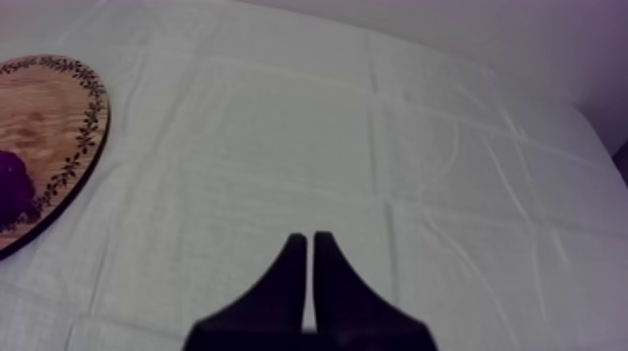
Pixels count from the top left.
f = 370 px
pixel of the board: [56, 122]
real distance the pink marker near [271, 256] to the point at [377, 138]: no pink marker visible
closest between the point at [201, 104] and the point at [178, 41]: the point at [201, 104]
